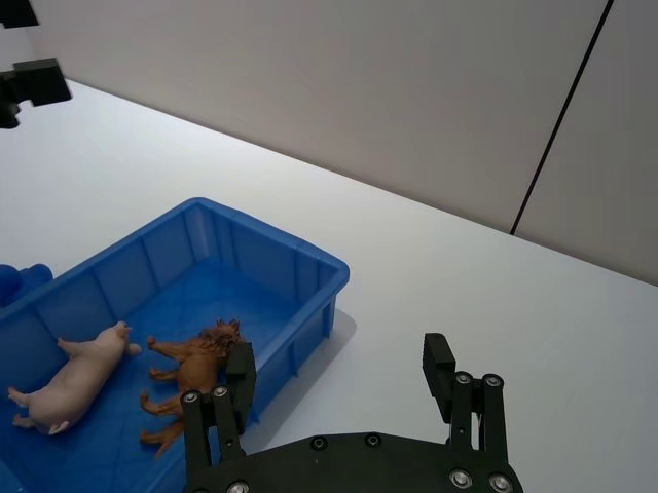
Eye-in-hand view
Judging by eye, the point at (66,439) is 11.0 inches from the camera.
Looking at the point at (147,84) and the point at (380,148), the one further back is the point at (147,84).
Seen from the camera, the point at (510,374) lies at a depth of 13.1 inches.
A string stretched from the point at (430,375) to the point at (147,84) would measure 28.6 inches.
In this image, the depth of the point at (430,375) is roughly 6.4 inches.
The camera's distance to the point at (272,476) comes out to 4.1 inches.
